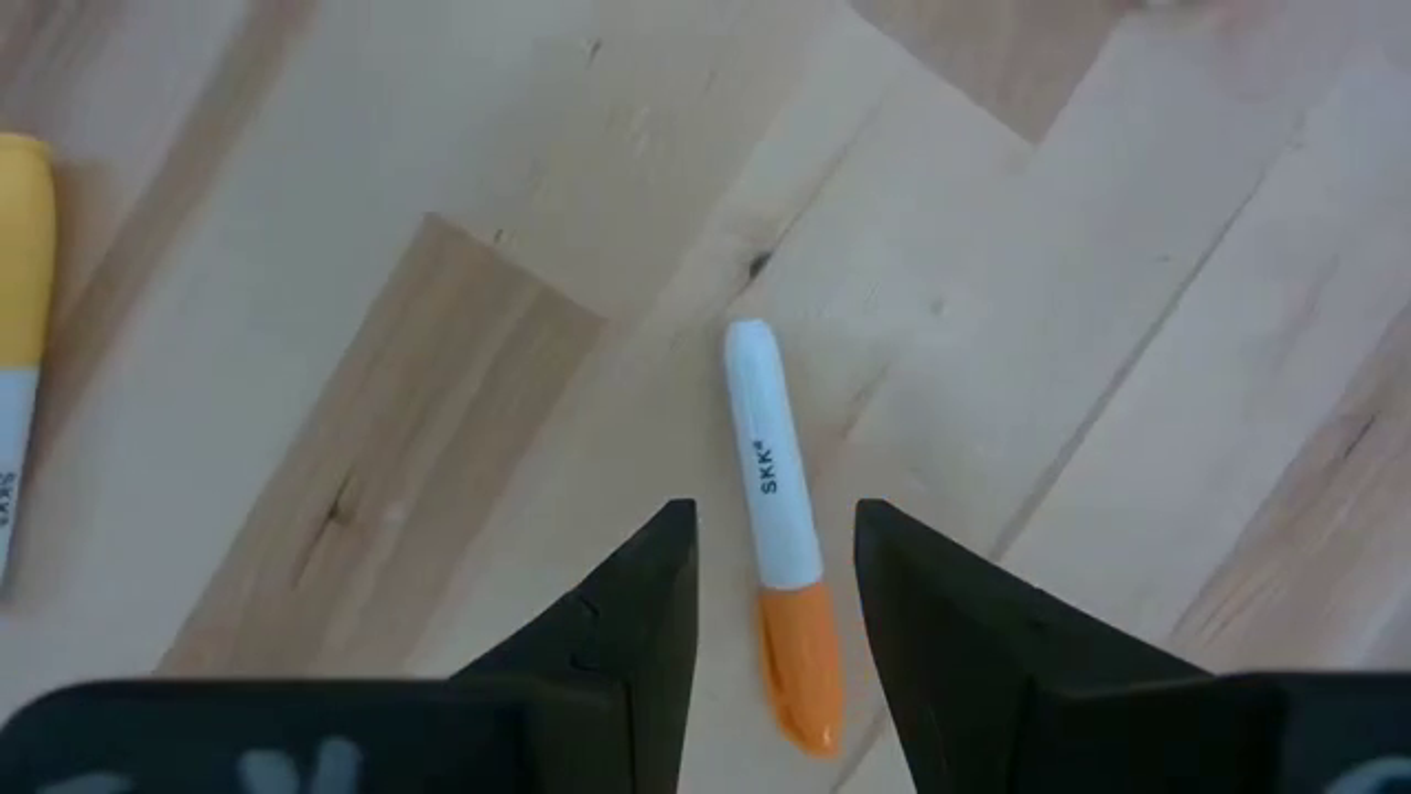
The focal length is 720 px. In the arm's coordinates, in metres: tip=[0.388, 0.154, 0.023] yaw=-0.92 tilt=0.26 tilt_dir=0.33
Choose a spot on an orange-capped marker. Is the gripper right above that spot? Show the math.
Orange-capped marker: pixel (777, 550)
Going straight down, the gripper lands at: (750, 481)
Gap right in the image ≈ 0.006 m
Gap up in the image ≈ -0.013 m
Image right, in the arm's axes = (cos(yaw), sin(yaw)) = (cos(-0.92), sin(-0.92)) = (0.606, -0.796)
Image up, in the arm's axes = (-sin(yaw), cos(yaw)) = (0.796, 0.606)
Move = gap right · image right + gap up · image up = 0.006 · (0.606, -0.796) + (-0.013) · (0.796, 0.606) = (-0.007, -0.013) m
Goal = tip + move = (0.388, 0.154) + (-0.007, -0.013) = (0.381, 0.141) m
Length of the move = √((-0.007)² + (-0.013)²) = 0.015 m
Lined up (within 0.02 m)? 0.015 < 0.02, so yes
